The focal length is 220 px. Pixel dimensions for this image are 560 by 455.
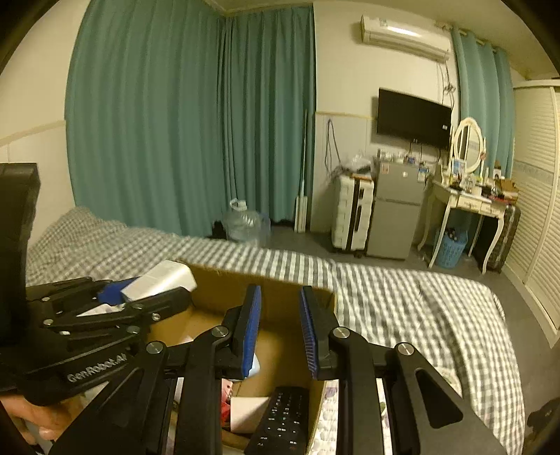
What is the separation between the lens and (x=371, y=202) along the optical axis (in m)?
1.48

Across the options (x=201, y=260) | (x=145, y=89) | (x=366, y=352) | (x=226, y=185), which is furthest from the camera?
(x=226, y=185)

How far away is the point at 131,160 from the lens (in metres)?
1.00

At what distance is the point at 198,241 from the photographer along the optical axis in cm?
49.5

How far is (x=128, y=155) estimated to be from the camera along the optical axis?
3.194ft

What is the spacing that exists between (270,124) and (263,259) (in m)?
1.78

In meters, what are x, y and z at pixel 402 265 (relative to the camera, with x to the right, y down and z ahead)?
(0.998, 0.247, 1.548)

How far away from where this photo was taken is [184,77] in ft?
3.92

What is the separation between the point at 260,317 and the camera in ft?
0.94

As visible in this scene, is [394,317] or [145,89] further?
[145,89]

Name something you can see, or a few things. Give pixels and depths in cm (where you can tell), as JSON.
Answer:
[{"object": "white charger", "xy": [165, 278]}, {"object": "cardboard box", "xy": [280, 284], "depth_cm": 24.0}]

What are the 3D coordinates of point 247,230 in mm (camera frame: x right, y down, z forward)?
(-232, -31, 1560)

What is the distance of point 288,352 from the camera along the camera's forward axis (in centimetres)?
26.0

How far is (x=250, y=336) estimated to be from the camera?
0.258ft

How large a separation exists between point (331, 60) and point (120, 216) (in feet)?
6.71

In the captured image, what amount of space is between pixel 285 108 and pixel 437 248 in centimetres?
180.9

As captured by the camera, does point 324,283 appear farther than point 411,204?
No

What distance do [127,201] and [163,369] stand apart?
1.34 meters
